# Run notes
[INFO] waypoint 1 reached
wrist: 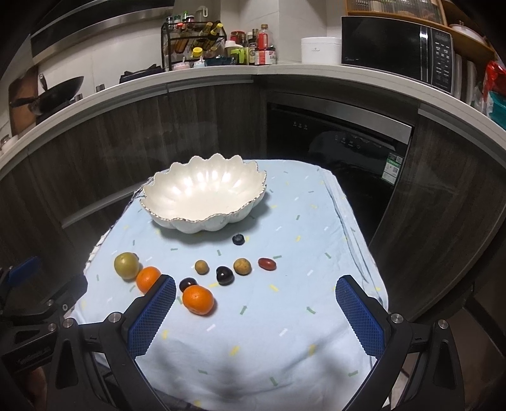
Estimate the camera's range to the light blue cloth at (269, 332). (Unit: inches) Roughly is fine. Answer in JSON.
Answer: {"result_in": 9}
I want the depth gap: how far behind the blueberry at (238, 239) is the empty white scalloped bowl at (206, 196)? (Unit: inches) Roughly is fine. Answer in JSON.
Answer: {"result_in": 5}
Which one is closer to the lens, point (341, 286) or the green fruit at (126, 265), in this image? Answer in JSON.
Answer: {"result": "point (341, 286)"}
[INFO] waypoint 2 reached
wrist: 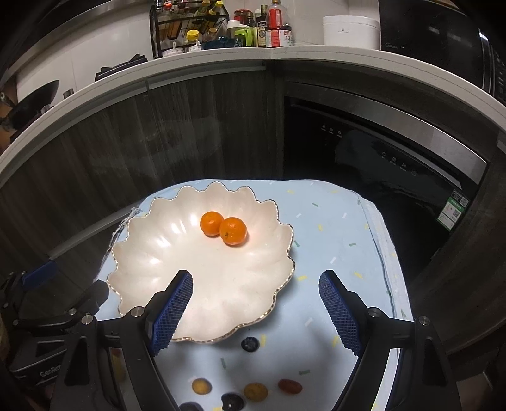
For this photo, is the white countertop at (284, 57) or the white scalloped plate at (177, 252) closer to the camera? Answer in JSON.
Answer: {"result": "white scalloped plate"}
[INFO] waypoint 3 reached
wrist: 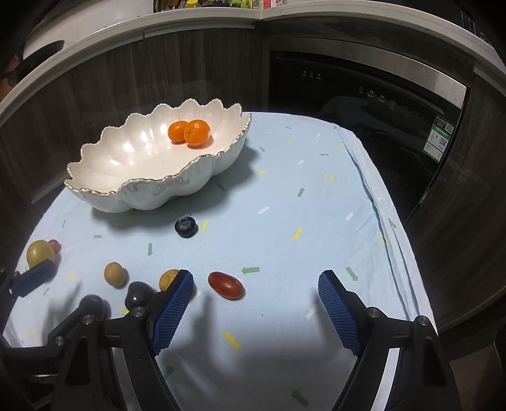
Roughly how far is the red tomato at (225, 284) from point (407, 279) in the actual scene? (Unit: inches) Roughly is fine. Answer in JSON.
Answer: {"result_in": 7}
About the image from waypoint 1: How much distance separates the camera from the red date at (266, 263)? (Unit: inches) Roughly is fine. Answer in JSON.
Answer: {"result_in": 12}
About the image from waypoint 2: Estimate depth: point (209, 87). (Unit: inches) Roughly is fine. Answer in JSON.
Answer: {"result_in": 18}
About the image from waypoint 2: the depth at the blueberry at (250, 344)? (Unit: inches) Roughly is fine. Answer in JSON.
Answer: {"result_in": 8}
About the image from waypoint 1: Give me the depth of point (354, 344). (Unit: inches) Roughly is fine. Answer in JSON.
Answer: {"result_in": 8}
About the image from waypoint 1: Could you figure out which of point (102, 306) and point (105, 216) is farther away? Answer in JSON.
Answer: {"result": "point (105, 216)"}
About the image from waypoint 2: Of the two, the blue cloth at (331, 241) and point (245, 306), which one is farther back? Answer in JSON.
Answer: {"result": "blue cloth at (331, 241)"}
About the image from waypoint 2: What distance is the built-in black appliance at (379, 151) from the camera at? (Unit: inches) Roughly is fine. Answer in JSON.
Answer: {"result_in": 14}
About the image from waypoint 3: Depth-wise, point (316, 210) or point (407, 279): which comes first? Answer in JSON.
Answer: {"result": "point (407, 279)"}
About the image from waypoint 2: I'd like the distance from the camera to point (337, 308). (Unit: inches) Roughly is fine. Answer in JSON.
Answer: {"result_in": 3}
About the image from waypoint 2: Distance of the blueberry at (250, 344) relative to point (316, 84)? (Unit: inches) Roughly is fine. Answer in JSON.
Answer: {"result_in": 23}
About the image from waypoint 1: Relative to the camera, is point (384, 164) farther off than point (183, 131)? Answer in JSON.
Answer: {"result": false}
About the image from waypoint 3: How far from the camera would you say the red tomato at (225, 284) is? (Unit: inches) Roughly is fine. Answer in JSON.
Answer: {"result_in": 6}
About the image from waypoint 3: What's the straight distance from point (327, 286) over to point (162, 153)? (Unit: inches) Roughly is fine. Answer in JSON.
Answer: {"result_in": 12}
